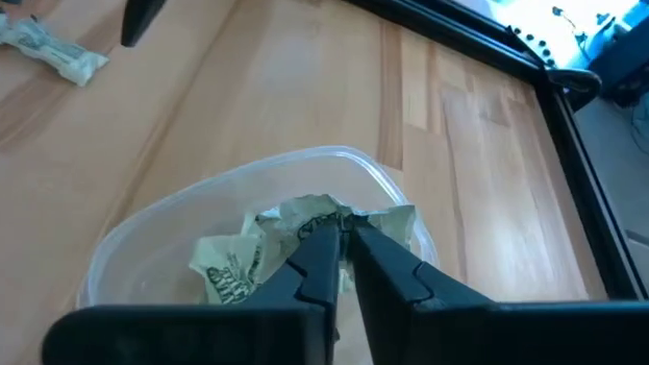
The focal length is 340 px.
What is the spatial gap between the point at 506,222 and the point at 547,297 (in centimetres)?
5.9

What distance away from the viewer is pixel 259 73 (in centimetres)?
25.9

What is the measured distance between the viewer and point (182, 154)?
20.0 cm

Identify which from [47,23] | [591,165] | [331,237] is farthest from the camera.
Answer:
[591,165]

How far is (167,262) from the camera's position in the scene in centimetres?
16.7

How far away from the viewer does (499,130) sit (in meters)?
0.338

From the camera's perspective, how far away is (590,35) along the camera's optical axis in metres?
3.189

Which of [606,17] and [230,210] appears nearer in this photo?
[230,210]

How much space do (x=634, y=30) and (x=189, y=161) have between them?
3603 millimetres

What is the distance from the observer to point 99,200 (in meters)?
0.170

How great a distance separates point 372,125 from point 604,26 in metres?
4.078

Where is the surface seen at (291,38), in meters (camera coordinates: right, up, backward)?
(-0.029, 0.127, -0.297)

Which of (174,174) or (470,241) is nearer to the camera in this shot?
(174,174)

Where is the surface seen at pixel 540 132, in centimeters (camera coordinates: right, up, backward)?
(23.1, 5.3, -36.4)

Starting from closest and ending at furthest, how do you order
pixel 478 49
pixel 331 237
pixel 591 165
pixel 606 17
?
pixel 331 237, pixel 591 165, pixel 478 49, pixel 606 17

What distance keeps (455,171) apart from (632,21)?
13.338 feet

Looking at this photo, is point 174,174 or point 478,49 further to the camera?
point 478,49

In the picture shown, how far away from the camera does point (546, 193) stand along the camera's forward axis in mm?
311

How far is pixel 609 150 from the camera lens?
88.04 inches

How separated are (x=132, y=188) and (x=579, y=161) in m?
0.383

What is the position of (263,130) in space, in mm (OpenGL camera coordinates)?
(-42, 35, -232)

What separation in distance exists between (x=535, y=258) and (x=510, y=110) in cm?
17.6

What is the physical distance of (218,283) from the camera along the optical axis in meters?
0.148
